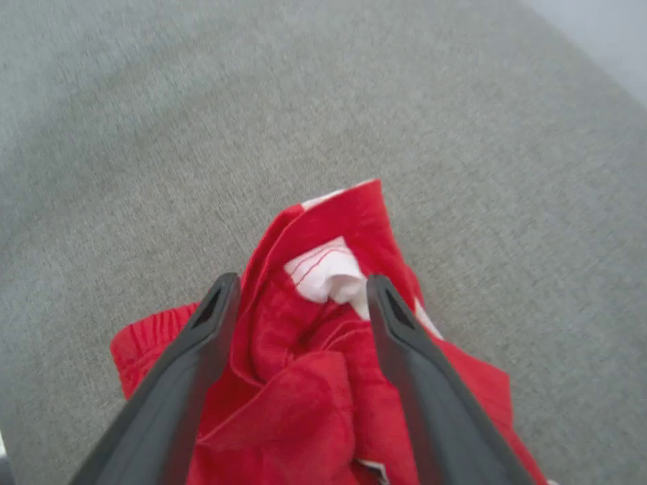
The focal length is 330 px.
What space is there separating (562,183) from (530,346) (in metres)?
0.106

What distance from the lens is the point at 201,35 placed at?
231 millimetres

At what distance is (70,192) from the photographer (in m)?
0.193

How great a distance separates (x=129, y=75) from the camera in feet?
0.718

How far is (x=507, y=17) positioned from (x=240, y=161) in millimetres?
248

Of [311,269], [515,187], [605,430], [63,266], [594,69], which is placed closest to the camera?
[311,269]

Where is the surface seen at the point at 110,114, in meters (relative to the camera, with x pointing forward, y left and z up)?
(0.209, 0.140, 0.085)

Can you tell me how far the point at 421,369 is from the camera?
73 mm

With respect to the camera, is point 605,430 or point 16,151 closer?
point 605,430

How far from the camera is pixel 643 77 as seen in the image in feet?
0.869

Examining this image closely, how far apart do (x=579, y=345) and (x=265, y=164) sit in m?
0.189

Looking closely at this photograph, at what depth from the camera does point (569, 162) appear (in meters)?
0.217

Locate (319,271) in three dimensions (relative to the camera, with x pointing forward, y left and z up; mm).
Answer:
(132, 2, -11)

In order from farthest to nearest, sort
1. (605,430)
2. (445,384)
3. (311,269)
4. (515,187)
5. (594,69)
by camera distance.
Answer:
1. (594,69)
2. (515,187)
3. (605,430)
4. (311,269)
5. (445,384)

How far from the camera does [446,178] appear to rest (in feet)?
0.650

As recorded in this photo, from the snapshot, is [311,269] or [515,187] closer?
[311,269]

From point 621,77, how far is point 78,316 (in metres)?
0.420

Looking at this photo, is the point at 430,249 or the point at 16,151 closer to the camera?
the point at 430,249

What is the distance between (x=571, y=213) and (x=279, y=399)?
0.639ft

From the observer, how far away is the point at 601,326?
175 millimetres

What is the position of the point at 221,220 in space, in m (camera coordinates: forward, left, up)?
(0.181, 0.057, 0.012)

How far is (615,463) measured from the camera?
151 mm

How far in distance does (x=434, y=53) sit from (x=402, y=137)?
86 millimetres
